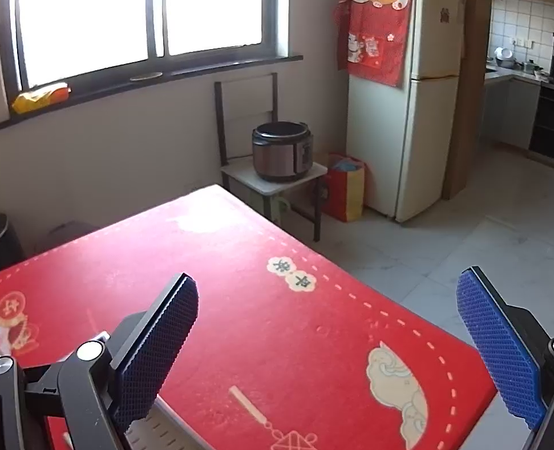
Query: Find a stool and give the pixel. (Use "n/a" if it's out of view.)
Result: [261, 183]
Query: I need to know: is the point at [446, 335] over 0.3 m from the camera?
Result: yep
